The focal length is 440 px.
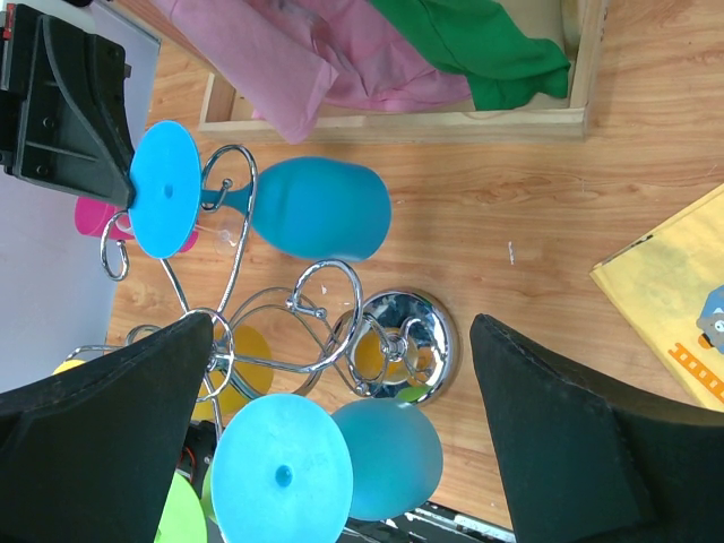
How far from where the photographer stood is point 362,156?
0.615 meters

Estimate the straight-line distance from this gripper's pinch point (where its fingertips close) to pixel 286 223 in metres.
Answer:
0.165

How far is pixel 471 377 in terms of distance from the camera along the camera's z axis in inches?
19.78

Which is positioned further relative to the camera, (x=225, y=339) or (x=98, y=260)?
(x=98, y=260)

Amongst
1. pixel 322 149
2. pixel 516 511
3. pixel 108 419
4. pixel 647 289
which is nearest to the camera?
pixel 108 419

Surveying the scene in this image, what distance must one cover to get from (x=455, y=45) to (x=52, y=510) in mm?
415

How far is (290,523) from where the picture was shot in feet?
0.642

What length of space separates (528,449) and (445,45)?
371mm

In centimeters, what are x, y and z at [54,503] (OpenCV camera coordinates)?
(-5.2, 4.0, 7.4)

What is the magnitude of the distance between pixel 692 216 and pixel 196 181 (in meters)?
0.448

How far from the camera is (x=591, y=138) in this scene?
476 millimetres

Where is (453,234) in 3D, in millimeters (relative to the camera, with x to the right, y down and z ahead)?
(115, -41, 536)

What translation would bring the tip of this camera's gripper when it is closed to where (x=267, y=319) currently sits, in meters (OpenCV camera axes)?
(-0.129, 0.056, 0.507)

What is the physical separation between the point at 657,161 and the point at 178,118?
76.8 cm

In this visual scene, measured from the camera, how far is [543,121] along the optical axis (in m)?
0.451

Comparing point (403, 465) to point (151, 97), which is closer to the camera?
point (403, 465)

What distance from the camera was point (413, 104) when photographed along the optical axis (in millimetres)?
563

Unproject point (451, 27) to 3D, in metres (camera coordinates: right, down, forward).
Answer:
(0.078, -0.202, 0.366)

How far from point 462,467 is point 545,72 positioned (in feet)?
1.451

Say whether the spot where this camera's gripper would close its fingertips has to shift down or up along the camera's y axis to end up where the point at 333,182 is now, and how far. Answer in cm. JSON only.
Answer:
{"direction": "up", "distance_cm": 8.0}

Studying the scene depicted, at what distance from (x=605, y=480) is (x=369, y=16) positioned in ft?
1.962

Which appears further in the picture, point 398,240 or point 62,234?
point 62,234

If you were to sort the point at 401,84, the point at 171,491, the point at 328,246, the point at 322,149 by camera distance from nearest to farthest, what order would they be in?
the point at 171,491, the point at 328,246, the point at 401,84, the point at 322,149

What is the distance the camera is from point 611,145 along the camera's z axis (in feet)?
1.527

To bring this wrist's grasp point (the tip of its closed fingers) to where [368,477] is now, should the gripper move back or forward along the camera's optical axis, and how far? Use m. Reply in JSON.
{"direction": "forward", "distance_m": 0.110}

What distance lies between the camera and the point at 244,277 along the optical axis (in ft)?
2.258

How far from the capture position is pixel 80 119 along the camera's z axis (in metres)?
0.260
